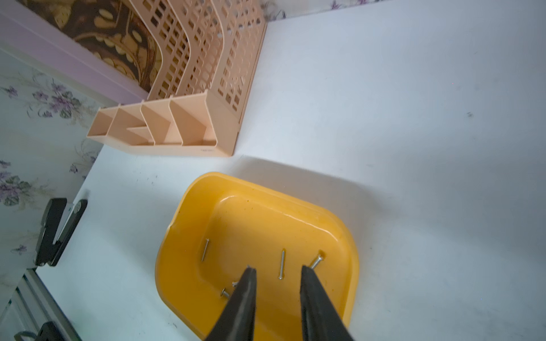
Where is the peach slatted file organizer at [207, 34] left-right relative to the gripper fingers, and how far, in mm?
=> Left by 139 millimeters.
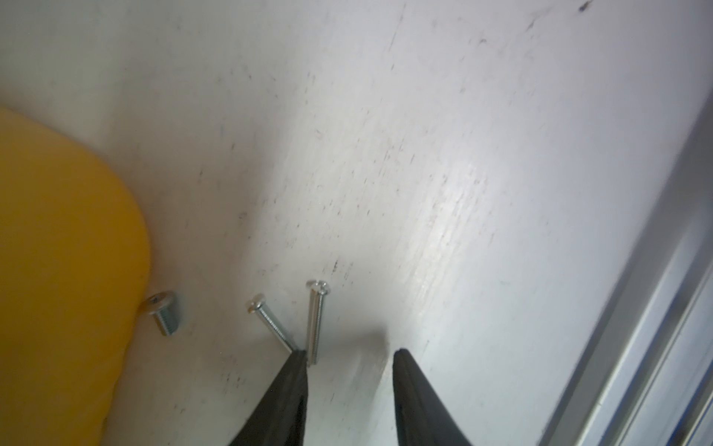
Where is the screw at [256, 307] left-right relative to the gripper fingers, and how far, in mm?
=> Left by 38 millimeters.
